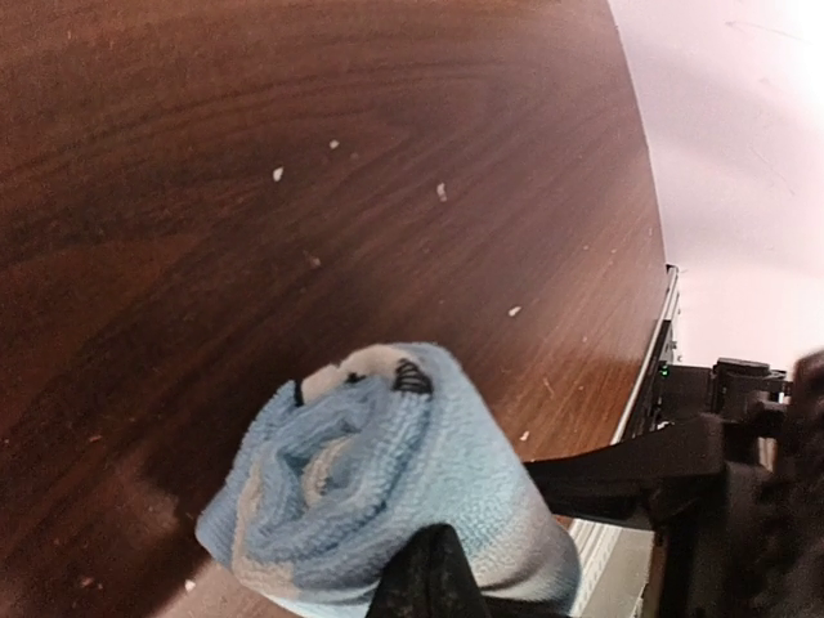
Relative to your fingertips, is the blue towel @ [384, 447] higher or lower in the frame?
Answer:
higher
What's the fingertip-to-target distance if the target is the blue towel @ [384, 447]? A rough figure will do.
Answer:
about 0.03 m
